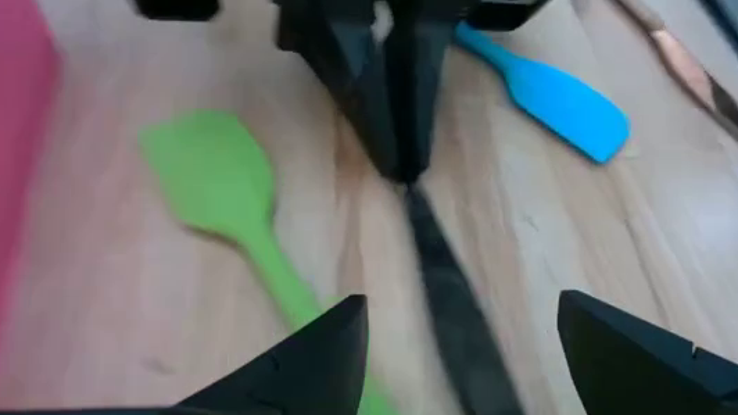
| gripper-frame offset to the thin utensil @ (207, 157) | left: 9.5 centimeters, up: 2.1 centimeters, forward: 8.1 centimeters |
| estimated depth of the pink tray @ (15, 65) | 17.4 centimeters |
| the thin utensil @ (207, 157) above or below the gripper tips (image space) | above |
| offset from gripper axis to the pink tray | left: 16.8 centimeters, up: 5.6 centimeters |
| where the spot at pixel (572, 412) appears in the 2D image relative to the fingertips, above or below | below |
